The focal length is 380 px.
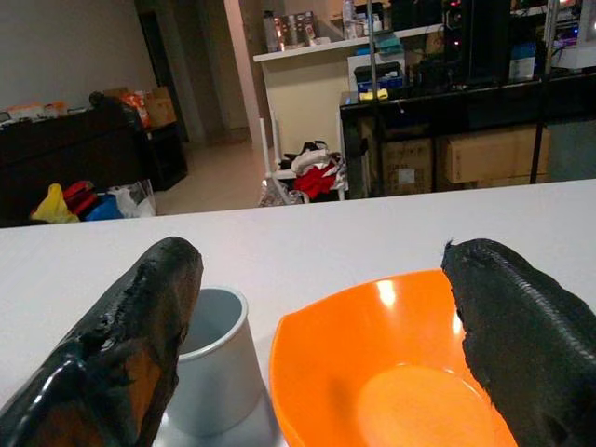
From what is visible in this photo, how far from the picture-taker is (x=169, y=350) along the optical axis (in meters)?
0.08

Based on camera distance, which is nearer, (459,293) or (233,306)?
(459,293)

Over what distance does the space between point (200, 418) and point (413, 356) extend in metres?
0.16

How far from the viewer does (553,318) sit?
0.07m

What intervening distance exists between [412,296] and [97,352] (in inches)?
10.68

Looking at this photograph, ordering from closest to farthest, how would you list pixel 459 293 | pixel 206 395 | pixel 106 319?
pixel 106 319 < pixel 459 293 < pixel 206 395

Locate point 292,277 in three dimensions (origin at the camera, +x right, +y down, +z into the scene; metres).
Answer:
(-0.006, 0.069, 0.453)

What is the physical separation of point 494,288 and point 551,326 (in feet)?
0.04

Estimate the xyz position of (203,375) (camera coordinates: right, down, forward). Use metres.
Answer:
(-0.060, 0.100, 0.243)

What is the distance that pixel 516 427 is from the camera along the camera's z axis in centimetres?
7.6

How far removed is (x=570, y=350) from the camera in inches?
2.41

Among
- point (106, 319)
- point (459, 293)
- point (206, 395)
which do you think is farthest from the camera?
point (206, 395)

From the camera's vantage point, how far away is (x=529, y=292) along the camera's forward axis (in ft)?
0.23

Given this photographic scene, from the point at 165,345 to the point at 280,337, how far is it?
207mm

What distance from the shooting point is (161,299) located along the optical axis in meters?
0.07

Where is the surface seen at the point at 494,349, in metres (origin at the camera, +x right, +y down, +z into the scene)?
(0.041, 0.027, 0.079)

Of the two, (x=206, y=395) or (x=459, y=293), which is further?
(x=206, y=395)

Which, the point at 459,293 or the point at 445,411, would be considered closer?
the point at 459,293

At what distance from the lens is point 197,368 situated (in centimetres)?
23.9

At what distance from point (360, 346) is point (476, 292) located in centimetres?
22.8

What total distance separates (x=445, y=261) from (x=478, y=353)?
2.2 cm

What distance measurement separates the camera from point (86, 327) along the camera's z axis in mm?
62

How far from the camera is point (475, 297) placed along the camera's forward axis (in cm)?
8.2
